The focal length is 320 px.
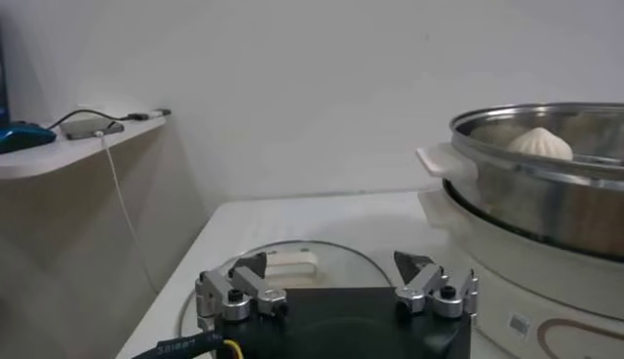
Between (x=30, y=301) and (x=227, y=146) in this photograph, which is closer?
(x=227, y=146)

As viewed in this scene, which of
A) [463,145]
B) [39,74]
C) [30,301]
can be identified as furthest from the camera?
[30,301]

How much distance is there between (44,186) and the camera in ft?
2.58

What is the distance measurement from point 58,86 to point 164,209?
35.0 cm

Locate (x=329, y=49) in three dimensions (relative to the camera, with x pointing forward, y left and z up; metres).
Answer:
(0.642, -0.034, 0.271)

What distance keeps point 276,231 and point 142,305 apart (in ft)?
1.88

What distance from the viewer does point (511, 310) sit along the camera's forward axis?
12.26 inches

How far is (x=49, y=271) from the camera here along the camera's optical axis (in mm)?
886

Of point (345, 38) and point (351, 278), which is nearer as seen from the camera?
point (351, 278)

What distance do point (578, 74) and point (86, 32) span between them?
1.00m

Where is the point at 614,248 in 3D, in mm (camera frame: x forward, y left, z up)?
(237, -224, -47)

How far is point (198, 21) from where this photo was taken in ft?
2.09

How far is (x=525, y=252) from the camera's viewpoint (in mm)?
283

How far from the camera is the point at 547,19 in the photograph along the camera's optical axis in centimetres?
60.3

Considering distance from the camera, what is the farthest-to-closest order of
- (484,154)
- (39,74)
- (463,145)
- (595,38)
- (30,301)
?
1. (30,301)
2. (39,74)
3. (595,38)
4. (463,145)
5. (484,154)

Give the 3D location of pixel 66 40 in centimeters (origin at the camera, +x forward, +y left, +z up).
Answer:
(66.3, 51.1, 30.0)

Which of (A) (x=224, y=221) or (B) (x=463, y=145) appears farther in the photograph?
(A) (x=224, y=221)

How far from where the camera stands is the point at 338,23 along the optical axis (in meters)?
0.62

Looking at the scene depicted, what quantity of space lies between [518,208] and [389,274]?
239 mm

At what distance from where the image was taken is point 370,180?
74.2 cm

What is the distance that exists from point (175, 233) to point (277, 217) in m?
0.32

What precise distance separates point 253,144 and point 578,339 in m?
0.62

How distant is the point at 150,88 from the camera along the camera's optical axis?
69.0 centimetres
